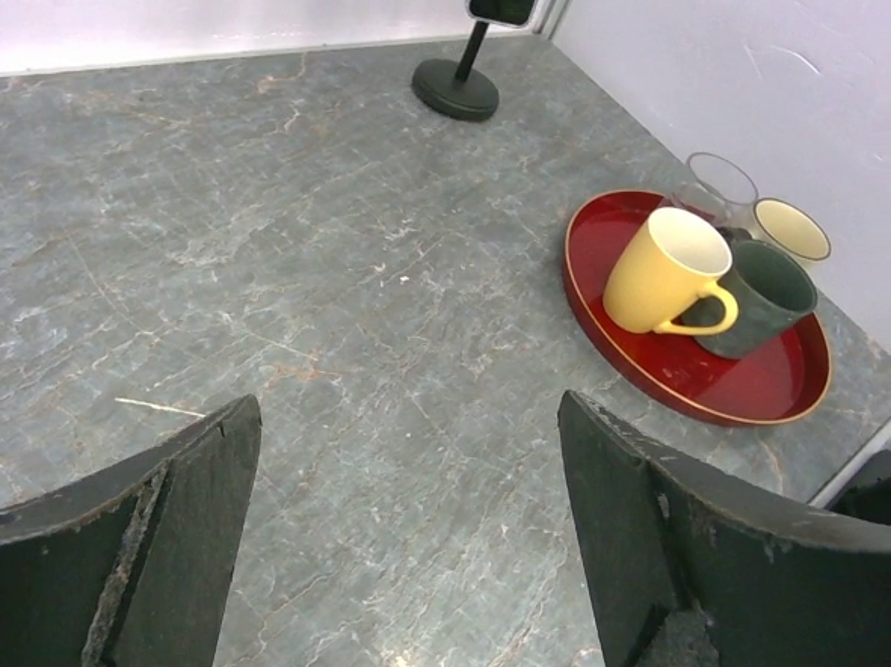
**Question:** left shift needed to align gripper with the yellow mug at pixel (671, 266)? Write 1 for yes and 0 for no.
**Answer:** 0

**Question:** What's the along-axis gap between the gripper tips and the yellow mug at pixel (671, 266) in millimeters?
**Answer:** approx. 276 millimetres

